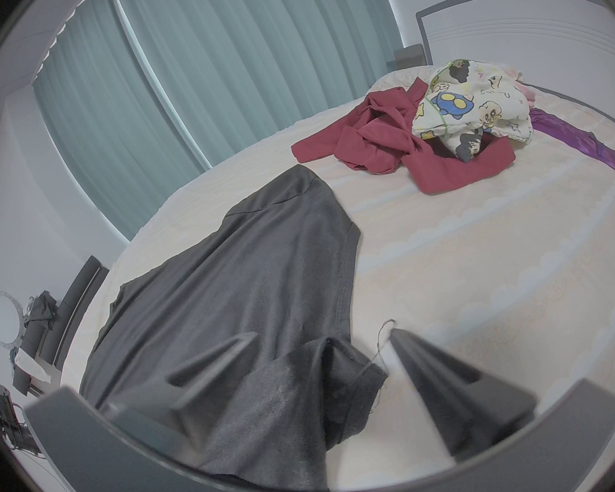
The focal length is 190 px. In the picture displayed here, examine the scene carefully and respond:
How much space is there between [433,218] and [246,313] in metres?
0.197

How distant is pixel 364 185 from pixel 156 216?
3.786 feet

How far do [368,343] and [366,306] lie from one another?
0.028m

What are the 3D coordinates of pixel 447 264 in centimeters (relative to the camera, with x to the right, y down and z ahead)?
(10.8, 1.6, 12.2)

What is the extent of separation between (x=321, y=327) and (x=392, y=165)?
222 millimetres

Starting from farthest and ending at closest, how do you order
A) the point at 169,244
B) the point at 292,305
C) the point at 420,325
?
the point at 169,244 > the point at 292,305 > the point at 420,325

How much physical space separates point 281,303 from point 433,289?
11.8cm

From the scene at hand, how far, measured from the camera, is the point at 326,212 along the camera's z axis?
0.668 ft

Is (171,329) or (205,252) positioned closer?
(171,329)

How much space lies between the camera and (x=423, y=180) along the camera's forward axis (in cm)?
17.2

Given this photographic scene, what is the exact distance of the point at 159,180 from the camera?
55.39 inches

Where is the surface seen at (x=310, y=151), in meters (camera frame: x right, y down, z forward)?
(0.005, -0.197, 0.364)

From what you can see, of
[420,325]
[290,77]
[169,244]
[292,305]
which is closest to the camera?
[420,325]

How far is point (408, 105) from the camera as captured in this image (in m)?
0.250

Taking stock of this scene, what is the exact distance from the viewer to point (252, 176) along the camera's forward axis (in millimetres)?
493

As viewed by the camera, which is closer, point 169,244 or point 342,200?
point 342,200

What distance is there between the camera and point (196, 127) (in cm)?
117.4

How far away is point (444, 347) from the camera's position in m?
0.090

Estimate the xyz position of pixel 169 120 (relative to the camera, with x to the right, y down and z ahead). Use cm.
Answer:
(-110.1, -96.4, 109.4)

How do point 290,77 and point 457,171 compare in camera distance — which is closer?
point 457,171

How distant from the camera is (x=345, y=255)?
15.8cm

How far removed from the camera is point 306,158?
0.379 meters

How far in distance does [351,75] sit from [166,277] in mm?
1600
